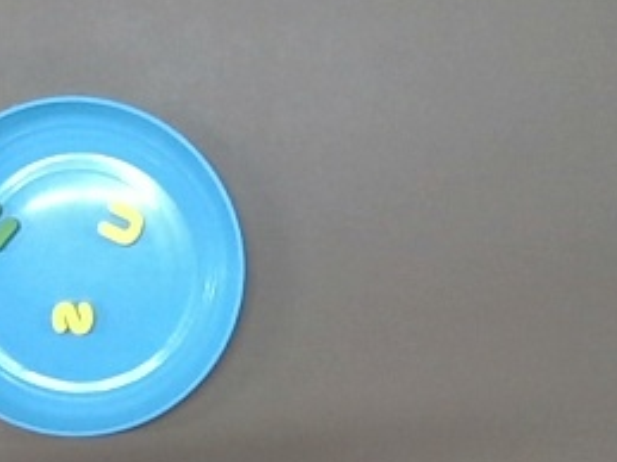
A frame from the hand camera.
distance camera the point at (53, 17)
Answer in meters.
~0.547 m
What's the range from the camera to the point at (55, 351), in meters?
~0.537 m
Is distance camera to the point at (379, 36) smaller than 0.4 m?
no
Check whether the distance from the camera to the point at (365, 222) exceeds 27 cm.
yes
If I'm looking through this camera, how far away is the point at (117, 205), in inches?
~21.4 in
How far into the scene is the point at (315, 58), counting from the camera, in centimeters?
~56.7 cm
